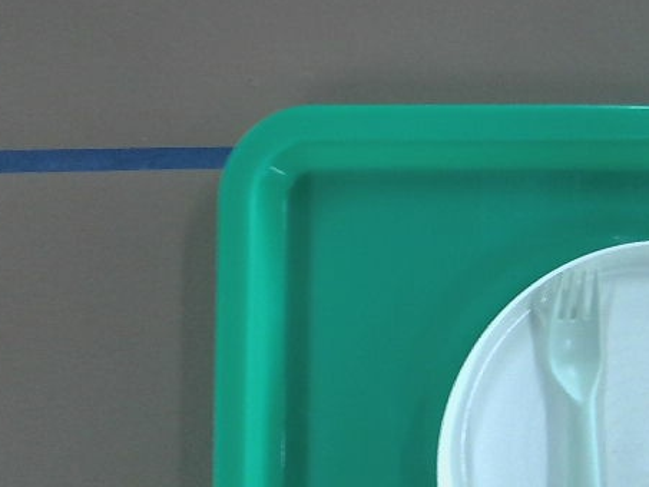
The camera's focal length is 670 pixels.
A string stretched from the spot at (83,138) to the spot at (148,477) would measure 14.4 cm.
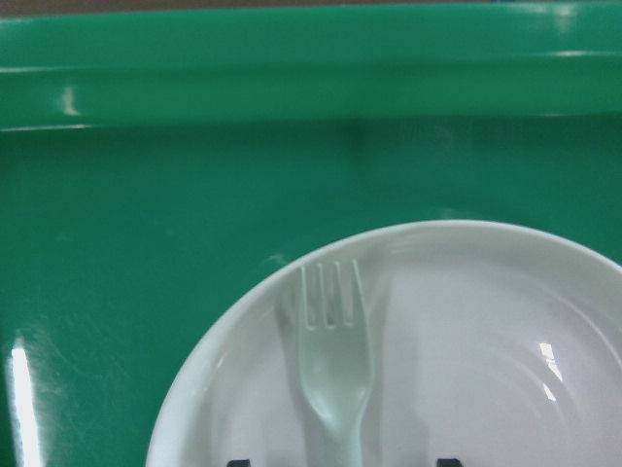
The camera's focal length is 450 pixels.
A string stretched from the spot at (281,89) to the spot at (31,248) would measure 9.7 cm.
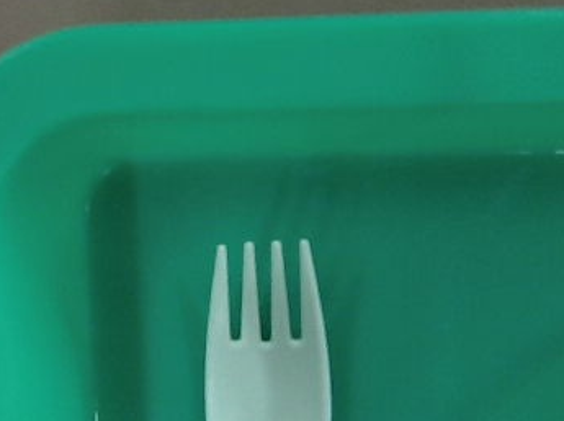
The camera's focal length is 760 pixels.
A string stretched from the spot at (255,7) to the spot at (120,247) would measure 5.6 cm.
